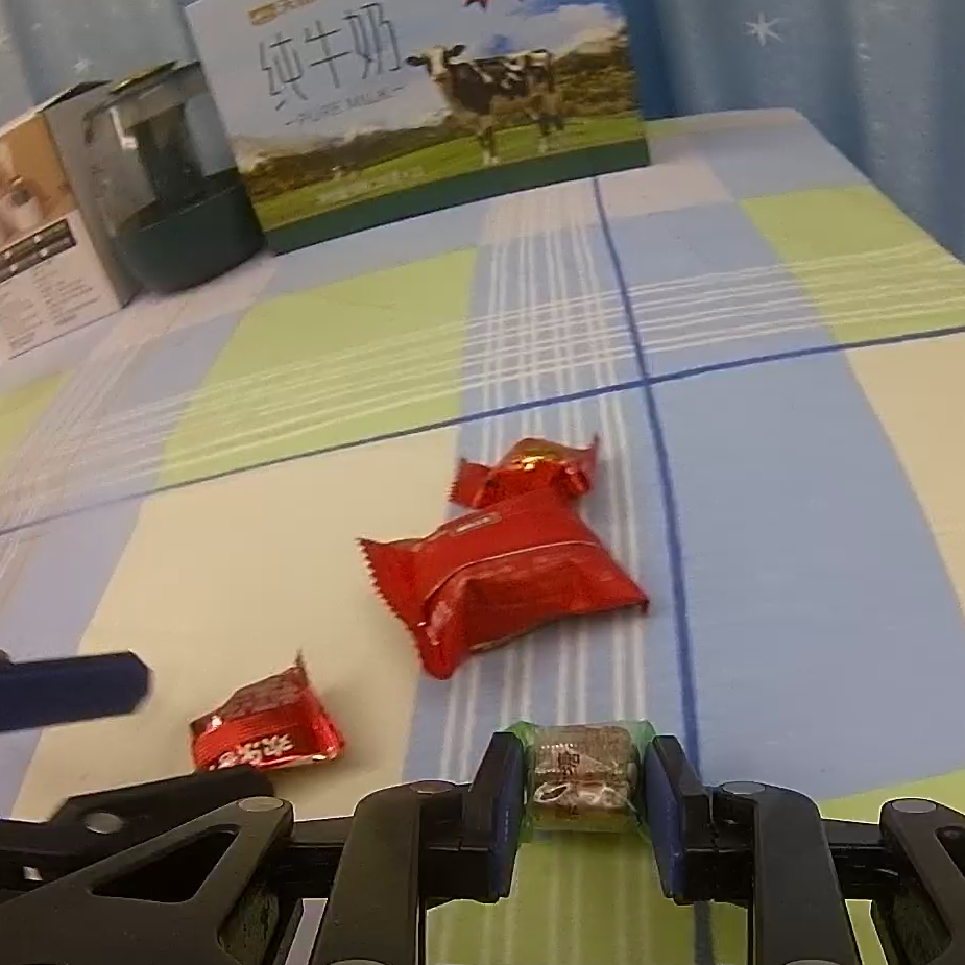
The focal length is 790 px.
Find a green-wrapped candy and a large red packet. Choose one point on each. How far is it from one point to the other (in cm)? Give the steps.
Green-wrapped candy: at (583, 777), depth ≈ 12.6 cm
Large red packet: at (503, 582), depth ≈ 19.7 cm
Difference in the image plane ≈ 3.7 cm
Depth difference = 19.7 − 12.6 = 7.1 cm
Distance = √(difference in the image plane² + depth difference²) = √(3.7² + 7.1²) = 8.0 cm
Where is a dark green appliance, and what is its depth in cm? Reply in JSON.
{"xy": [179, 181], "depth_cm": 45.1}
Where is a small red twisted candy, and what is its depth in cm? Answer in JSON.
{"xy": [529, 473], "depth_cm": 23.5}
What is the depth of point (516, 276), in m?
0.37
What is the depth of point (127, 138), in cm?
40.9
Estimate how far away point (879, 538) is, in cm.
21.3
